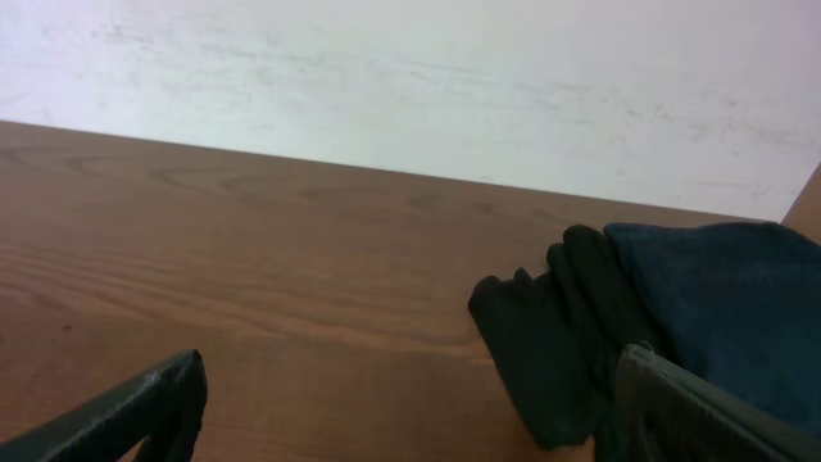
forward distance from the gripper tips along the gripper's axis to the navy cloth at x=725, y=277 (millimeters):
232
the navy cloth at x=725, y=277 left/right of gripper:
right
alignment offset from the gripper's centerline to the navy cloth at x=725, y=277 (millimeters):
right: 269, down: 112
